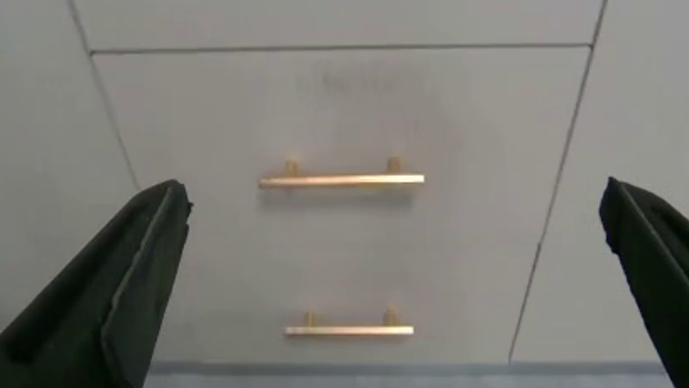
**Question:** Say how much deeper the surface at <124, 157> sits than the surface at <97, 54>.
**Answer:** 74 millimeters

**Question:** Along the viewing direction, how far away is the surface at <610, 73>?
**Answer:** 477 millimeters

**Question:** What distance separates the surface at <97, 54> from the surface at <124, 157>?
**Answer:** 111 millimeters

